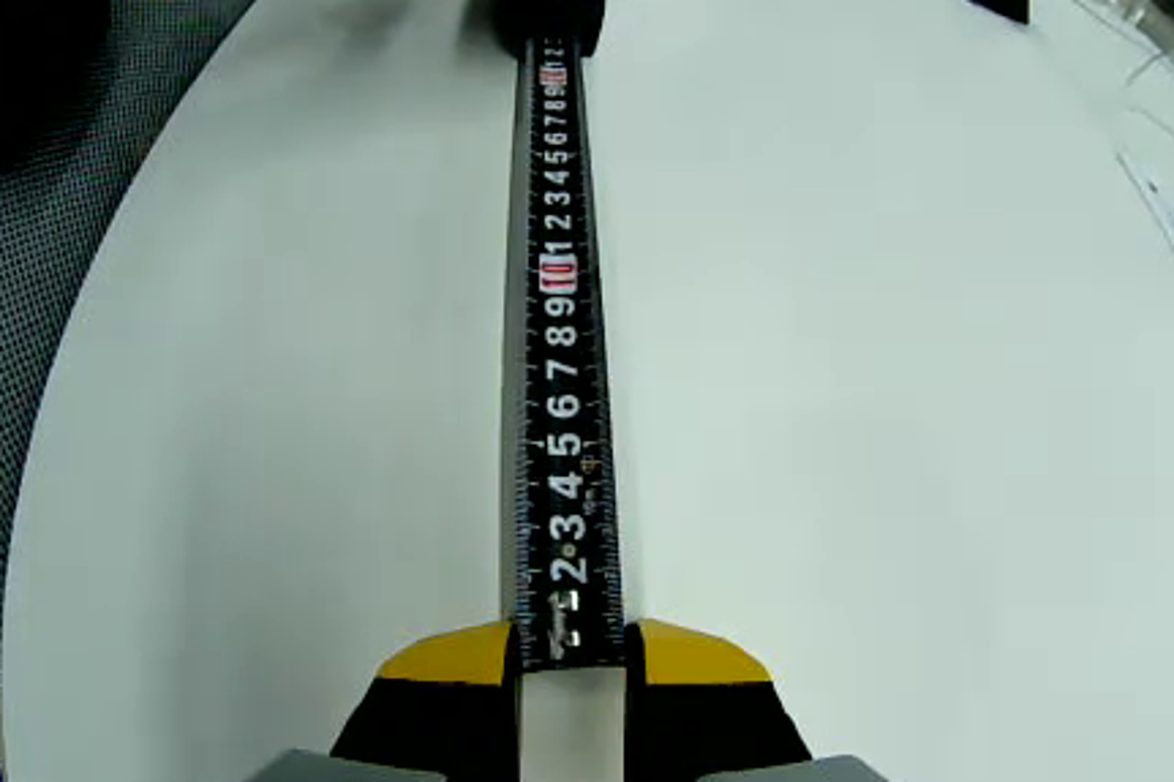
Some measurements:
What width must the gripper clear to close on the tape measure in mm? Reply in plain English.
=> A gripper closing on the tape measure needs an opening of about 23 mm.
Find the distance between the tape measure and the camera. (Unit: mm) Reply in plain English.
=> From where the picture was taken, the tape measure is about 127 mm away.
